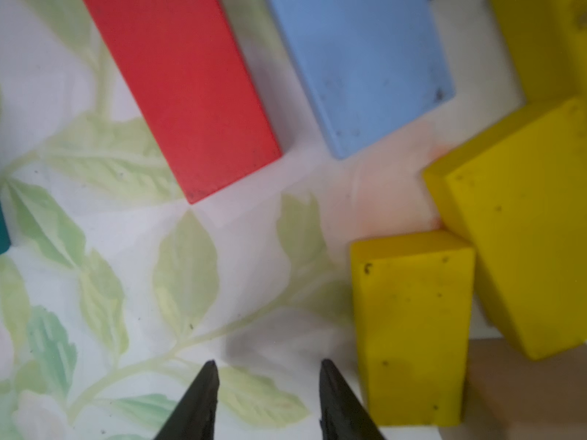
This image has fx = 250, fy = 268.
[INFO] depth to the small yellow block at pixel (412,327) (centimetres): 7.6
[INFO] measured depth of the spot at pixel (212,65) (centimetres): 6.3
[INFO] estimated depth of the spot at pixel (119,89) (centimetres): 7.6
[INFO] the spot at pixel (551,376) z distance from camera (centimetres): 7.5
[INFO] which farther the spot at pixel (318,304) vs the spot at pixel (424,13): spot at pixel (318,304)
[INFO] Euclidean distance the spot at pixel (119,89) to the small yellow block at pixel (412,327) (centimetres): 11.5
